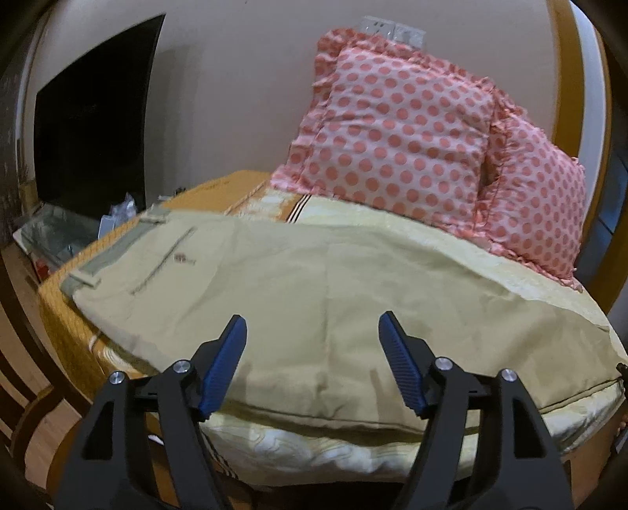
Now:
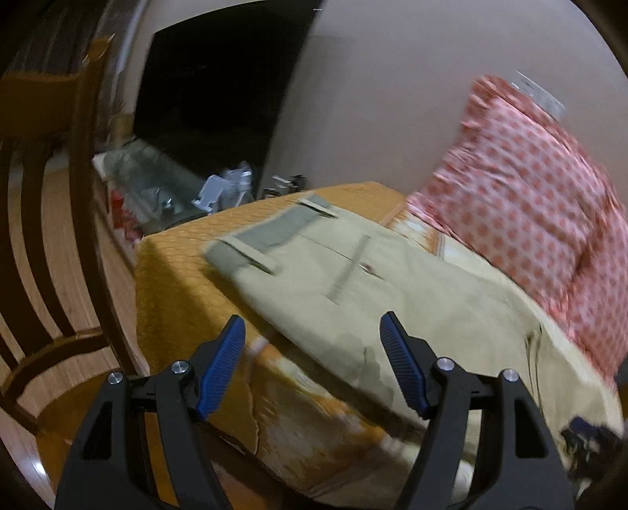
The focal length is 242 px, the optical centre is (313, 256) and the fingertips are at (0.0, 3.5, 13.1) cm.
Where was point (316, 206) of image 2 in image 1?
[152, 218]
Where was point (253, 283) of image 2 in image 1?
[80, 299]
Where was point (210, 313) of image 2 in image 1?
[69, 329]
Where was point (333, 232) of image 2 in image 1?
[158, 236]
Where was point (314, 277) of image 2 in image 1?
[125, 280]
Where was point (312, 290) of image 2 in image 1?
[120, 291]
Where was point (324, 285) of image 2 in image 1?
[131, 284]
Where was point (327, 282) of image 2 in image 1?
[135, 281]
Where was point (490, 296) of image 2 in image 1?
[344, 242]
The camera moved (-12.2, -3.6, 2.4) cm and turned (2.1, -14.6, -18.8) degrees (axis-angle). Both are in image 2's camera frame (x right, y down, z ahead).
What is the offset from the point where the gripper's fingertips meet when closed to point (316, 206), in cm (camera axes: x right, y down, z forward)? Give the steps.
In image 1: (152, 218)
Lens distortion: too large to triangulate
Depth by eye ≈ 30.1 cm
Right of the camera = (x − centre x) × depth / focal length = (316 − 313) × 30.1 / 242 = 0.4 cm
Down from the camera = (y − centre y) × depth / focal length = (206 − 256) × 30.1 / 242 = -6.2 cm
From the fingertips = (right, down, depth) − fingertips = (0.4, -6.2, 30.1) − (0.0, 3.5, 13.1) = (0.4, -9.7, 17.0) cm
Between the fingers? no
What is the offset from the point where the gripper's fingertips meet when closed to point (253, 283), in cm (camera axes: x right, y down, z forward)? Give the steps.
In image 1: (80, 299)
Lens distortion: too large to triangulate
Depth by eye ≈ 15.2 cm
Right of the camera = (x − centre x) × depth / focal length = (253 − 313) × 15.2 / 242 = -3.8 cm
Down from the camera = (y − centre y) × depth / focal length = (283 − 256) × 15.2 / 242 = 1.7 cm
From the fingertips = (right, down, depth) − fingertips = (-3.8, 1.7, 15.2) − (0.0, 3.5, 13.1) = (-3.8, -1.8, 2.1) cm
Between the fingers? no
